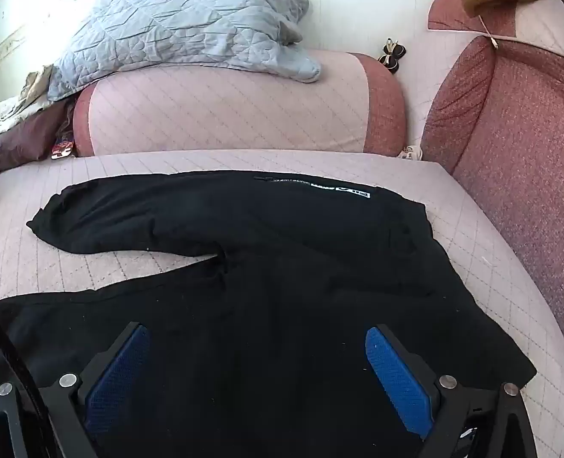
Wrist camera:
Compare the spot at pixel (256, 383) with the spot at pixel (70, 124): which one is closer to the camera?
the spot at pixel (256, 383)
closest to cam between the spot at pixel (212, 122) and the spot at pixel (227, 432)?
the spot at pixel (227, 432)
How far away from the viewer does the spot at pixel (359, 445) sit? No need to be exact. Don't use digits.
one hundred sixteen millimetres
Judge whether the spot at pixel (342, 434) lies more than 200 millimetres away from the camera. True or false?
false
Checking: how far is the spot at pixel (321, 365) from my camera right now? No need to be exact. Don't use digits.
one hundred sixty-one millimetres
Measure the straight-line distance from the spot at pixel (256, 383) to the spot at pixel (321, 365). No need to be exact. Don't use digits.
forty-six millimetres
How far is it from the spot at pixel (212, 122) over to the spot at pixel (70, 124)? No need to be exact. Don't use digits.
four hundred thirty-one millimetres
